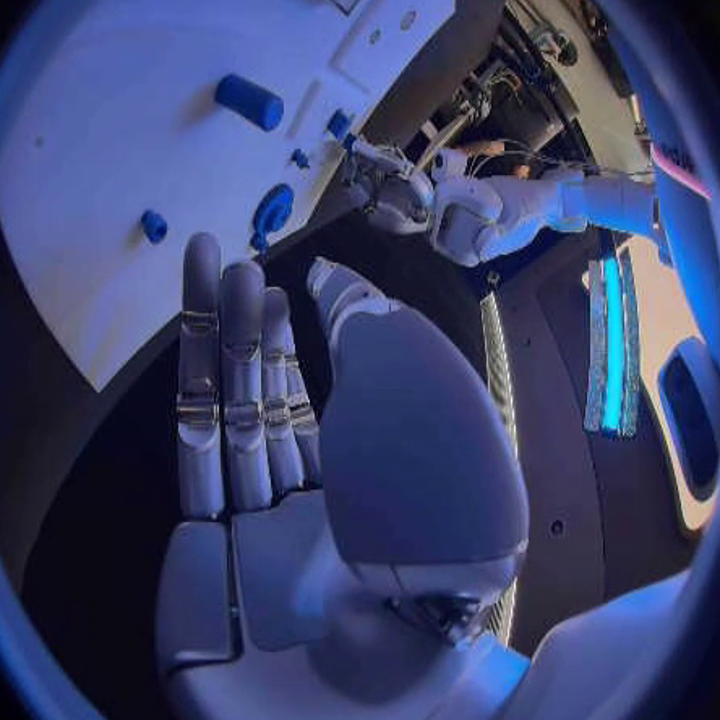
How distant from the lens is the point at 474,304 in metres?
2.338

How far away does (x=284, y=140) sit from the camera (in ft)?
0.525

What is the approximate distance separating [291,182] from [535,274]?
2.829 metres

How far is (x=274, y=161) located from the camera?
174 mm

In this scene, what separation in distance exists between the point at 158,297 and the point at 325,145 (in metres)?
0.241

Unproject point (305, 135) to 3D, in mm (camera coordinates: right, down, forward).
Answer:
(-51, -180, 170)

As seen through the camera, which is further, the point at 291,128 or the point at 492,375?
the point at 492,375

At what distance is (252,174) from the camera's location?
159 mm

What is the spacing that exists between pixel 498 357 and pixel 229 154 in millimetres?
2352

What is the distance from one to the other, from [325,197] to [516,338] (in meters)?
2.229

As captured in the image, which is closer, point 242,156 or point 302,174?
point 242,156

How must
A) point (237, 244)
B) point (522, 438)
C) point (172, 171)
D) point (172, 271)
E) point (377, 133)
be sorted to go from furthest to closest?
point (522, 438) → point (377, 133) → point (237, 244) → point (172, 271) → point (172, 171)

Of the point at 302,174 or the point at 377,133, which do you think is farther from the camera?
the point at 377,133

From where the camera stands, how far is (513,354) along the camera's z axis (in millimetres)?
1844

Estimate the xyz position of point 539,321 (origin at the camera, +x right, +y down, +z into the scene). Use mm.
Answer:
(1767, -296, 1743)

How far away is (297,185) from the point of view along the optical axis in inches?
9.96

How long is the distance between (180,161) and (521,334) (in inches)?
97.42

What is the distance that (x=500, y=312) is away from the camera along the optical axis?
87.07 inches

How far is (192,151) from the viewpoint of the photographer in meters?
0.082

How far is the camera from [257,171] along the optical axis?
16.2 centimetres

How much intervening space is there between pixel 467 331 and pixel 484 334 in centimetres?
37.2

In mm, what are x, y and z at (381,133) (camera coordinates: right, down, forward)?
(50, -355, 343)

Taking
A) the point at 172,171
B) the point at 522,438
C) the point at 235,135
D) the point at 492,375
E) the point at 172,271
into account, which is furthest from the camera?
the point at 492,375
